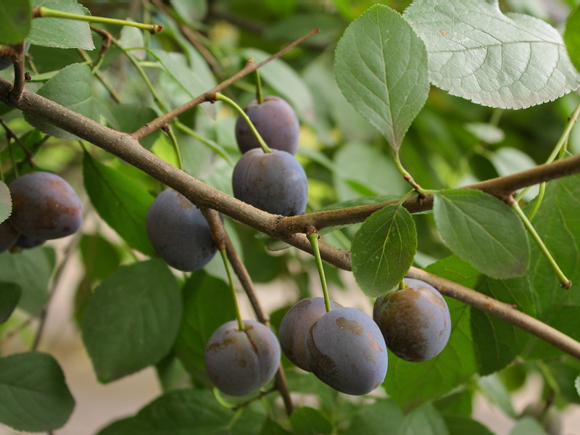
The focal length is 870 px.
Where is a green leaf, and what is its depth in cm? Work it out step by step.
Location: (383, 70)
Edge pixels: (370, 8), (398, 148)
Span in pixels = √((398 - 370)² + (148 - 8)²) = 143 px
True span ≈ 5.7 cm
Distance from the camera = focal length · true span / span in pixels = 870 · 5.7 / 143 = 34.7 cm
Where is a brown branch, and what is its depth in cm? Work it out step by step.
Location: (217, 88)
Edge pixels: (133, 136), (319, 29)
Span in pixels = √((319 - 133)² + (136 - 29)²) = 215 px
True span ≈ 9.1 cm
Distance from the camera = focal length · true span / span in pixels = 870 · 9.1 / 215 = 36.8 cm
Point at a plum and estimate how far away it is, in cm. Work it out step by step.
Location: (347, 351)
Edge pixels: (325, 314), (370, 391)
Span in pixels = √((370 - 325)² + (391 - 314)²) = 89 px
True span ≈ 3.2 cm
Distance from the camera = focal length · true span / span in pixels = 870 · 3.2 / 89 = 31.3 cm
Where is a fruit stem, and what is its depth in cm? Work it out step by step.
Location: (92, 19)
Edge pixels: (32, 10), (162, 29)
Span in pixels = √((162 - 32)² + (29 - 10)²) = 131 px
True span ≈ 4.5 cm
Distance from the camera = focal length · true span / span in pixels = 870 · 4.5 / 131 = 29.9 cm
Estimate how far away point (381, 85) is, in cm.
35.0
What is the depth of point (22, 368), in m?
0.434
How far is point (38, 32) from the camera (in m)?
0.341
